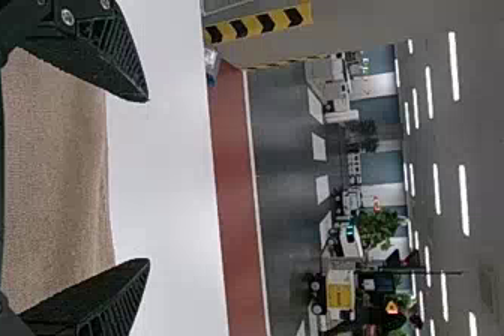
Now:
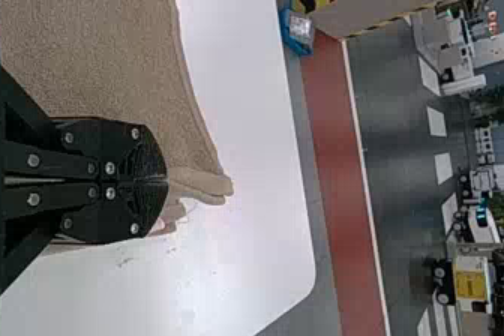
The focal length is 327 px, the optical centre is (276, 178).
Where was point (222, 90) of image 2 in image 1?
[161, 202]
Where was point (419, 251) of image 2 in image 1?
[299, 266]
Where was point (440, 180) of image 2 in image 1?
[319, 201]
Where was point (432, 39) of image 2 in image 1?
[319, 74]
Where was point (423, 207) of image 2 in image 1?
[305, 224]
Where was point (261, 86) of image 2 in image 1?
[194, 185]
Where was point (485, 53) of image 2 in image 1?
[359, 92]
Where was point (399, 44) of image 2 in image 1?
[291, 76]
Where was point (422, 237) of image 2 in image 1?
[302, 252]
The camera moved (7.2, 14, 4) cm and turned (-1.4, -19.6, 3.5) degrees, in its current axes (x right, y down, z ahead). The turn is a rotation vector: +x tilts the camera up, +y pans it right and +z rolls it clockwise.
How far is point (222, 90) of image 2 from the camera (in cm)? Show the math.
Match in image 1: (161, 202)
Lens distortion: small
Without the rotation = (161, 202) rotated by (1.4, 19.6, -3.5) degrees = (279, 196)
Shift in y = 196 - 90 = 106 px
Pixels from centre = 196 - 178 = 18 px
Depth = (focal length * move down - pixels from centre * move ahead) / shift = (327 * 14 - 18 * 4) / 106 = (4578 - 72) / 106 = 4506 / 106 = 42.5 cm
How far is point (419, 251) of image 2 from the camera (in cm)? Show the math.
Match in image 1: (299, 266)
Lens distortion: small
Without the rotation = (299, 266) rotated by (1.4, 19.6, -3.5) degrees = (424, 260)
Shift in y = 260 - 251 = 9 px, too small to triangulate
Estimated depth ~ 441.8 cm
